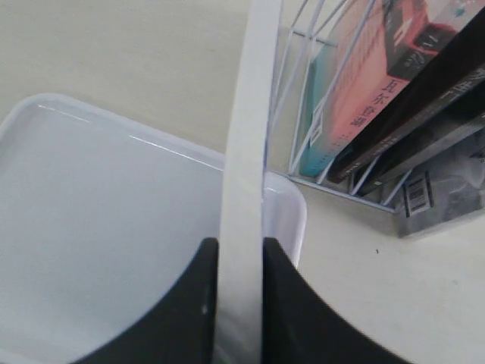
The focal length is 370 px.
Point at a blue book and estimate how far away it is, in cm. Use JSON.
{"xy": [246, 152], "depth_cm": 10.0}
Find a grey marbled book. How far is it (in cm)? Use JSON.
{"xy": [455, 183], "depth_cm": 29.0}
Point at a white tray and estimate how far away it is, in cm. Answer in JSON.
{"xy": [92, 228], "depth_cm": 29.4}
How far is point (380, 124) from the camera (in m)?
0.301
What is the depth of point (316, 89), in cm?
38.1
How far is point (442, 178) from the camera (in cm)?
30.2
